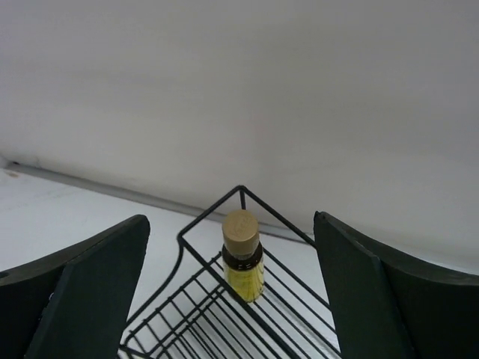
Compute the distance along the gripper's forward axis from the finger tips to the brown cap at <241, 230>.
about 33 mm
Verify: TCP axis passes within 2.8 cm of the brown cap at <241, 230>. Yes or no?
no
